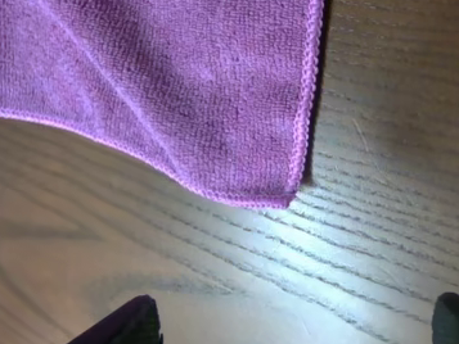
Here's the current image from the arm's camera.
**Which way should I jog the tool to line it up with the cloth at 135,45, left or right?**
left

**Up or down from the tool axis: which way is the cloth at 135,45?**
up

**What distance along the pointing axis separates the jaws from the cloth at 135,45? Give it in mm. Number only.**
93

